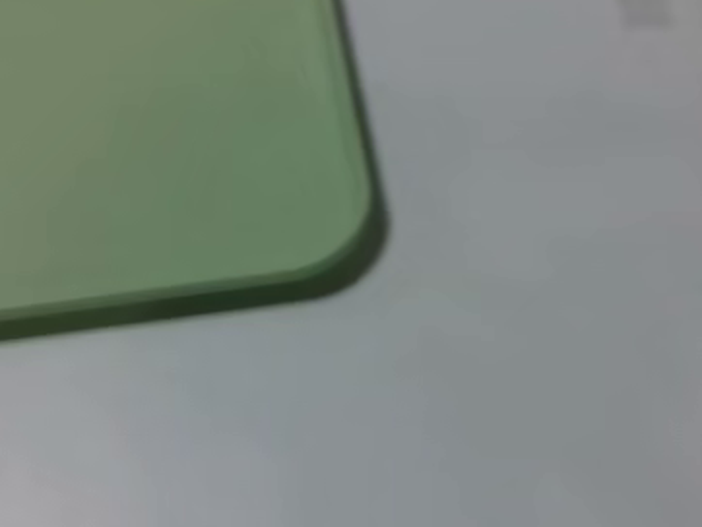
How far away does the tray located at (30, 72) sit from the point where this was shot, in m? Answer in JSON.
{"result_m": 0.446}
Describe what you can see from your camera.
A flat green object with a rounded corner and a darker green edge extends out of view at the upper left. It rests on a plain grey surface, with a small, faint darker patch near the top right. The image is rather blurry, and no gripper fingers are visible.
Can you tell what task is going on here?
No, no clear task is visible.
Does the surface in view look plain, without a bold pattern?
Yes, it looks plain.
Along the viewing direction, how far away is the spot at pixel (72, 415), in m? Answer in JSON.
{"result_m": 0.375}
